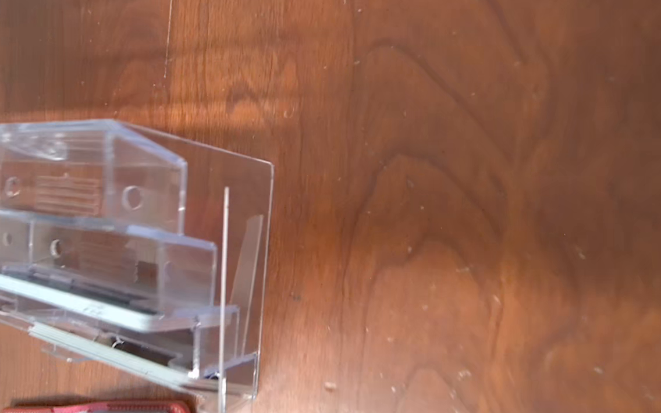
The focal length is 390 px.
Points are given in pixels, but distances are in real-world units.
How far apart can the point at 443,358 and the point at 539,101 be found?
3.48 inches

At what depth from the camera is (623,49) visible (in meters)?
0.149

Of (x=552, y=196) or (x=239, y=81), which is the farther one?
(x=239, y=81)

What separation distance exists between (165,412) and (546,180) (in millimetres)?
182

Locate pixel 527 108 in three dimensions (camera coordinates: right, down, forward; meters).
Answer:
(0.061, -0.030, 0.154)

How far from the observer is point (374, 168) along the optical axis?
0.165 metres

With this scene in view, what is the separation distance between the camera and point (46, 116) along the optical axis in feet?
0.686

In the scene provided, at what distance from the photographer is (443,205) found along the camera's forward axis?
0.523 feet

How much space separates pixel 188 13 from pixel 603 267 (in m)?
0.188

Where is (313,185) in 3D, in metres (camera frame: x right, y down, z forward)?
(-0.009, -0.008, 0.170)

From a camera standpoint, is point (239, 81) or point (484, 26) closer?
point (484, 26)

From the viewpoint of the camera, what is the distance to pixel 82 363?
20.1 centimetres

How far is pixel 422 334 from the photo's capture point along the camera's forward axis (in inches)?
6.32

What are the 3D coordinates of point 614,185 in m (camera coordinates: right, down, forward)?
(0.082, -0.005, 0.149)

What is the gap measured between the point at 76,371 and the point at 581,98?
263mm

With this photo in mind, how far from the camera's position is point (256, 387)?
17.5 cm

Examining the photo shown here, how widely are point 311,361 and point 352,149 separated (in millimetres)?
85

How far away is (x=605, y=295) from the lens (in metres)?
0.149

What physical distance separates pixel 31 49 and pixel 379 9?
21.2 centimetres

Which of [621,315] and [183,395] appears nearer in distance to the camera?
[621,315]

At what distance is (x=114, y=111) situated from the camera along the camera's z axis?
0.196 m
